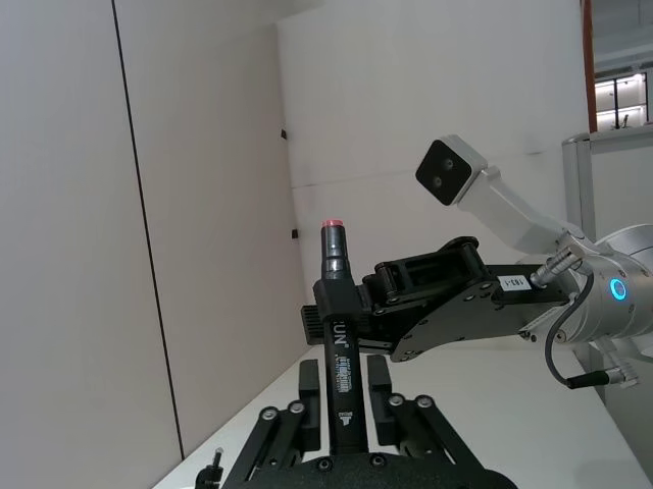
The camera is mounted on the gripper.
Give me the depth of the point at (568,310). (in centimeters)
Around 22.3 cm.
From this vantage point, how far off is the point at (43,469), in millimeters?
Around 353 mm.
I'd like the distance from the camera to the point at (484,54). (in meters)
Around 0.710 m.
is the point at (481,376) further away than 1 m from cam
No.
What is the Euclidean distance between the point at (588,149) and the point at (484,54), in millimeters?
Around 243 mm.
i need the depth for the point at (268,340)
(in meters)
Around 0.727 m.
